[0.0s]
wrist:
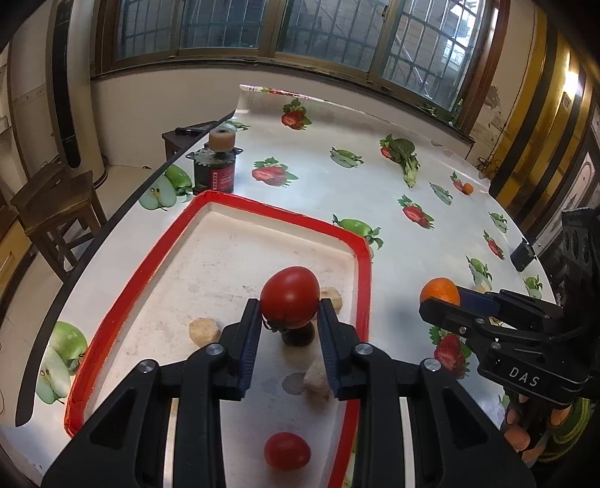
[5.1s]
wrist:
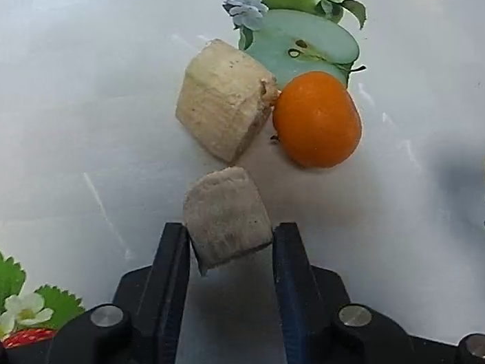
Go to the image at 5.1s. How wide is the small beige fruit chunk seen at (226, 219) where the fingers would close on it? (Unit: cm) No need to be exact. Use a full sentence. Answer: The breadth of the small beige fruit chunk seen at (226, 219) is about 2 centimeters.
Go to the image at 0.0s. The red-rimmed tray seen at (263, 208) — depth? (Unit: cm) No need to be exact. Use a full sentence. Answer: In camera coordinates, the red-rimmed tray seen at (263, 208) has a depth of 26 centimeters.
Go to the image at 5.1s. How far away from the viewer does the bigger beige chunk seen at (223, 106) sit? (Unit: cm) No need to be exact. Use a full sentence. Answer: Measured from the camera, the bigger beige chunk seen at (223, 106) is 14 centimeters away.
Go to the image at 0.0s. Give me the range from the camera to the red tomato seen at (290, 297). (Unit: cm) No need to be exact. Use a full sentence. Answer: Seen from the camera, the red tomato seen at (290, 297) lies at a depth of 11 centimeters.
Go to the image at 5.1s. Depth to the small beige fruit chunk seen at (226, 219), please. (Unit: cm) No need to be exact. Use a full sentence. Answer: Along the camera's viewing axis, the small beige fruit chunk seen at (226, 219) is 12 centimeters out.
